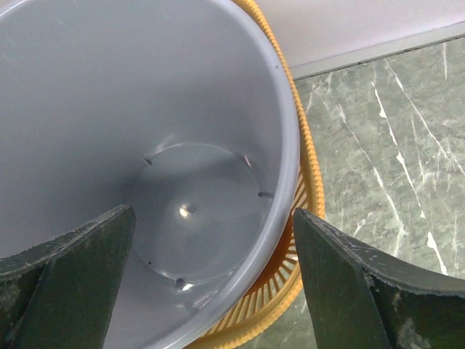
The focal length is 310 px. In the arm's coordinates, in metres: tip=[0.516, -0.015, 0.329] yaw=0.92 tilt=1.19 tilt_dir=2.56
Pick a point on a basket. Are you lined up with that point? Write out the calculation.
Basket: at (265, 302)
Going straight down, the gripper lands at: (258, 252)
Gap right in the image ≈ 0.023 m
Gap up in the image ≈ -0.042 m
Image right, in the arm's axes = (cos(yaw), sin(yaw)) = (cos(0.92), sin(0.92)) = (0.606, 0.796)
Image up, in the arm's axes = (-sin(yaw), cos(yaw)) = (-0.796, 0.606)
Move = gap right × image right + gap up × image up = 0.023 × (0.606, 0.796) + (-0.042) × (-0.796, 0.606) = (0.047, -0.007) m
Target = tip + move = (0.516, -0.015) + (0.047, -0.007) = (0.563, -0.022) m
Length of the move = √(0.047² + (-0.007)²) = 0.048 m
Lined up (within 0.02 m)? 0.048 ≥ 0.02, so no
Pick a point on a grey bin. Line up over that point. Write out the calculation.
Grey bin: at (100, 105)
Going straight down, the gripper lands at: (258, 252)
Gap right in the image ≈ -0.132 m
Gap up in the image ≈ 0.123 m
Image right, in the arm's axes = (cos(yaw), sin(yaw)) = (cos(0.92), sin(0.92)) = (0.606, 0.796)
Image up, in the arm's axes = (-sin(yaw), cos(yaw)) = (-0.796, 0.606)
Move = gap right × image right + gap up × image up = -0.132 × (0.606, 0.796) + 0.123 × (-0.796, 0.606) = (-0.178, -0.031) m
Target = tip + move = (0.516, -0.015) + (-0.178, -0.031) = (0.338, -0.046) m
Length of the move = √((-0.178)² + (-0.031)²) = 0.181 m
Lined up before moving (within 0.02 m)? 0.181 ≥ 0.02, so no
